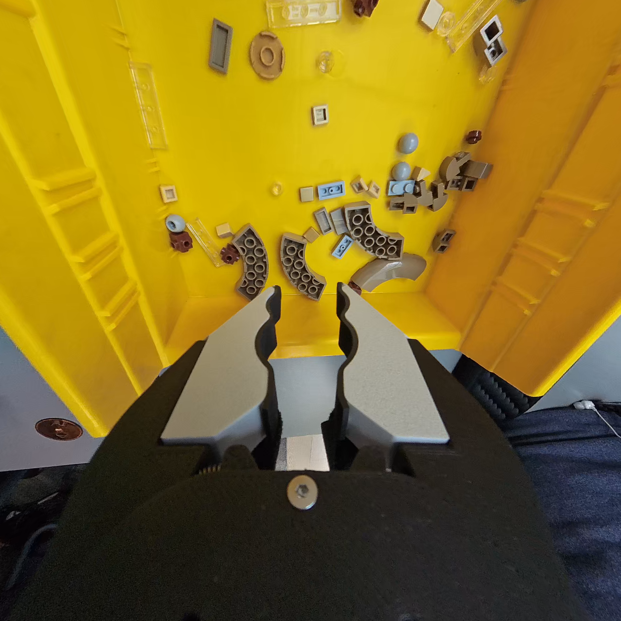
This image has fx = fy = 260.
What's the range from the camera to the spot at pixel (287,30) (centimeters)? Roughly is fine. 12cm
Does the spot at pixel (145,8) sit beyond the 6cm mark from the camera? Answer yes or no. yes
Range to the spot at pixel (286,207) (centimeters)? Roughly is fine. 16cm
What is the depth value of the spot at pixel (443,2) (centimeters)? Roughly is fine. 12cm
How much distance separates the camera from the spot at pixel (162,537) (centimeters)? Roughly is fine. 4cm
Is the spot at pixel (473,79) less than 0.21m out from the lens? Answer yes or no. yes
